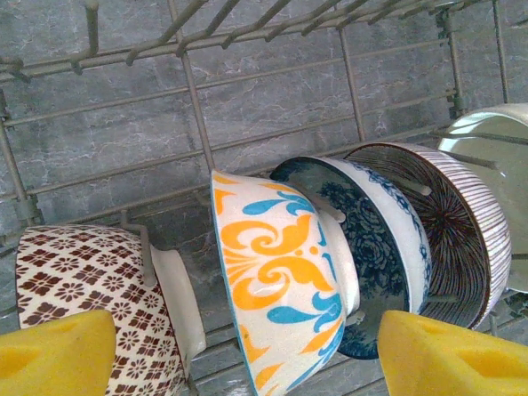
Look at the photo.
**Question:** If this photo were rotated 90 degrees counterclockwise, would the striped bowl @ (x=461, y=225) end up nearer the top or bottom?
**Answer:** top

**Question:** Moving the brown-patterned bowl @ (x=92, y=288) away from the photo's centre by pulling: which side is the puller on, right or left?
**Answer:** left

